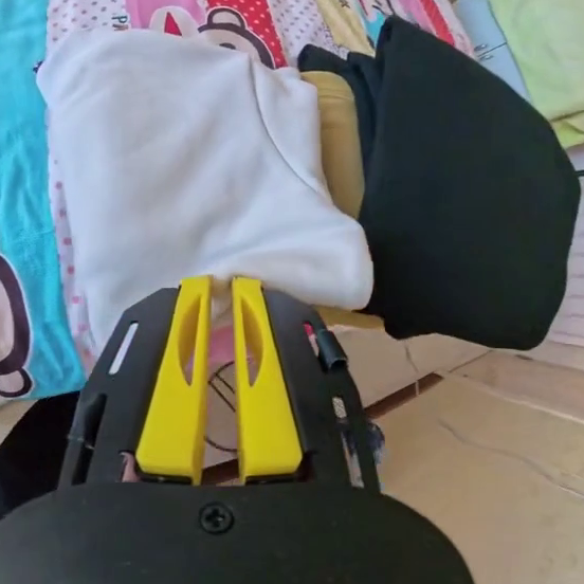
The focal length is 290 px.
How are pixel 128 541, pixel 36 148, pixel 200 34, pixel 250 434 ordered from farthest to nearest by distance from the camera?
pixel 200 34, pixel 36 148, pixel 250 434, pixel 128 541

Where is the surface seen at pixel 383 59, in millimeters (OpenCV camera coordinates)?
(135, -286, 306)

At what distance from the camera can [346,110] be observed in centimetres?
32.8

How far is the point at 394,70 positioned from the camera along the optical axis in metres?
0.269

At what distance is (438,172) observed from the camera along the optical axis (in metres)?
0.264

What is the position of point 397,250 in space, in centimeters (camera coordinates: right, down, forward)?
(10.8, -4.1, 29.5)

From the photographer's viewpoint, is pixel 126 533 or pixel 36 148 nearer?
pixel 126 533

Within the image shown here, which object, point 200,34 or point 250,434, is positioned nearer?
point 250,434

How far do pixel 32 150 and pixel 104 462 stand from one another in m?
0.350

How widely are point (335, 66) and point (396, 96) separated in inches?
5.54

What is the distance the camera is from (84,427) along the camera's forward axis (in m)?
0.055

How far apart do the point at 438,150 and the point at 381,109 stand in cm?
7.6

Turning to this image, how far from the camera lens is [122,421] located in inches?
2.31

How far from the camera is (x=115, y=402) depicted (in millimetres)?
62

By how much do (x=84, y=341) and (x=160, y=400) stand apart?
273mm

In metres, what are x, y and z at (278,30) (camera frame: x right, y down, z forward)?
(0.008, -0.411, 0.364)

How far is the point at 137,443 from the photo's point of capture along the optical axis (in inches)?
2.20

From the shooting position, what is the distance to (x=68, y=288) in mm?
248

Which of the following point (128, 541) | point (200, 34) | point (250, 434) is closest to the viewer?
point (128, 541)

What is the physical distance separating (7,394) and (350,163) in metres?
0.492

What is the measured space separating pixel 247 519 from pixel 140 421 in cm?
3.5

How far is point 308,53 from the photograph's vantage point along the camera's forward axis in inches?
14.05
